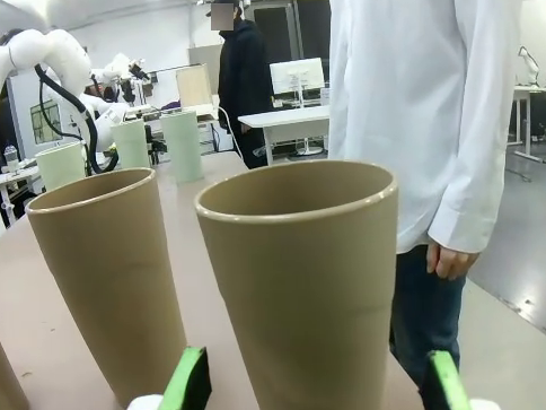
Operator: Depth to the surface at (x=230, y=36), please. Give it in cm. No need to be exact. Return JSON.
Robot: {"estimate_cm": 251}
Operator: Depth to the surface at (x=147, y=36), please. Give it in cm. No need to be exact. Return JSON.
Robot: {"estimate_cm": 574}
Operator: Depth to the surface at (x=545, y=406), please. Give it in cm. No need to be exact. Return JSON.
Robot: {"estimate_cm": 105}
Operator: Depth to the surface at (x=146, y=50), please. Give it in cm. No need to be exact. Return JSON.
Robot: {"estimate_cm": 579}
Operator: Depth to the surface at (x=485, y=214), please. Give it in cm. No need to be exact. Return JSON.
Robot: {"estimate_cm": 57}
